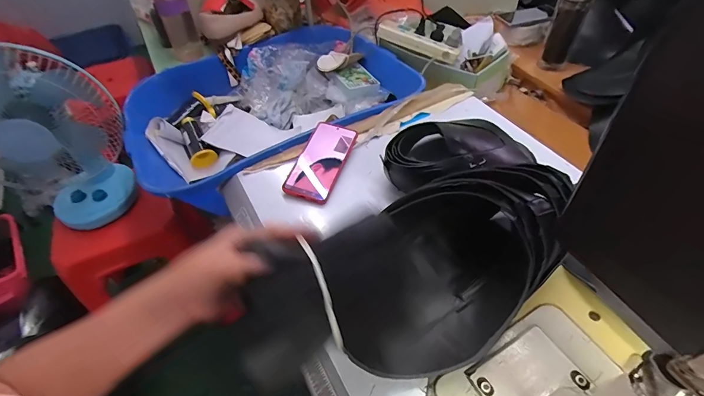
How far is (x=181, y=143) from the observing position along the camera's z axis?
2.900 feet

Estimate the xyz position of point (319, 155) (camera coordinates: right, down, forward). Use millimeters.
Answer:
(-57, -74, 636)

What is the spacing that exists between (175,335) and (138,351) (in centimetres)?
3.4

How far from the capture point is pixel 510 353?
41.0 cm

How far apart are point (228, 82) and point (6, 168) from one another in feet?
1.79

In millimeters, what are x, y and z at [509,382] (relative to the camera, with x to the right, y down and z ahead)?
(165, 194, 393)

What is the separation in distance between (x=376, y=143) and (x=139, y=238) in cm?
68.3

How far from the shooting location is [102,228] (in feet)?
3.08

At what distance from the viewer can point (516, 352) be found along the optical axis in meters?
0.41

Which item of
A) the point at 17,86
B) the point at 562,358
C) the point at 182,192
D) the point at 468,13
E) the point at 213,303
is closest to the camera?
the point at 213,303

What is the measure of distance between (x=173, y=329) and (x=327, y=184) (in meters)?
0.34

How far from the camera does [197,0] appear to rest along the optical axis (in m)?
0.96

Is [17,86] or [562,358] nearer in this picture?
[562,358]

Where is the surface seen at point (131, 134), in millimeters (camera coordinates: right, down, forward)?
(-477, -138, 778)

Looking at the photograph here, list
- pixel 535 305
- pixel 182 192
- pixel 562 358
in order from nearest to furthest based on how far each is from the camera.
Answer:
1. pixel 562 358
2. pixel 535 305
3. pixel 182 192

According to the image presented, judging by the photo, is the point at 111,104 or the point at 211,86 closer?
the point at 111,104

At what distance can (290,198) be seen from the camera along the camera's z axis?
60.5 centimetres

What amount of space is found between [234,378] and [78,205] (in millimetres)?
672

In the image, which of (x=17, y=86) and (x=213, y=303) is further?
(x=17, y=86)

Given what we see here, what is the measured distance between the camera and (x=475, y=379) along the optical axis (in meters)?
0.40

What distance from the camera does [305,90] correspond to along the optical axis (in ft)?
3.21

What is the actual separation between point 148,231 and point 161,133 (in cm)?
28.3

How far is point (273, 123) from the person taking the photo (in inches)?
36.38
